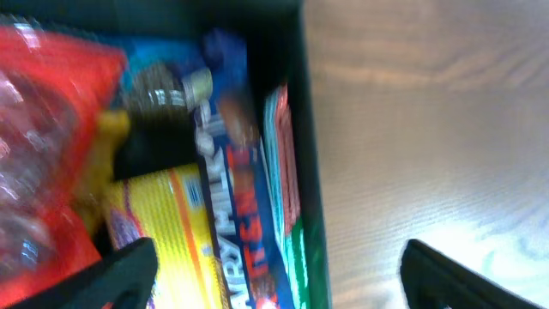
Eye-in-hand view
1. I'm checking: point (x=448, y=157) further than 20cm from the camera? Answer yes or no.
Yes
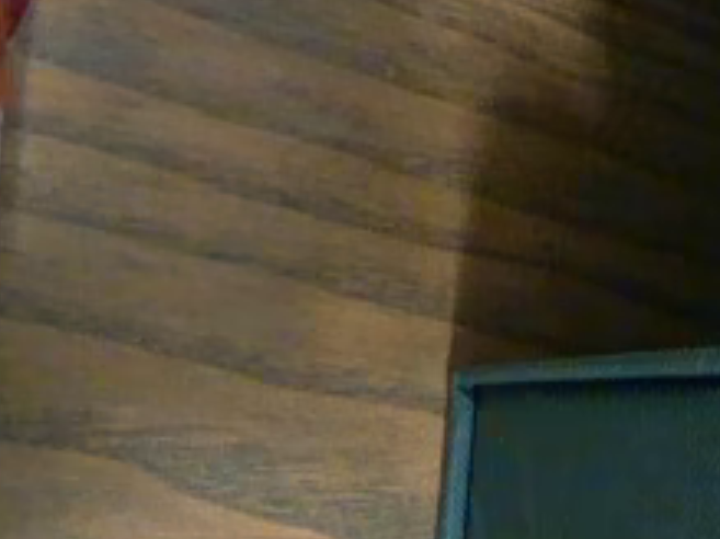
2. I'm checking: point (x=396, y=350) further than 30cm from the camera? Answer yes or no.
No
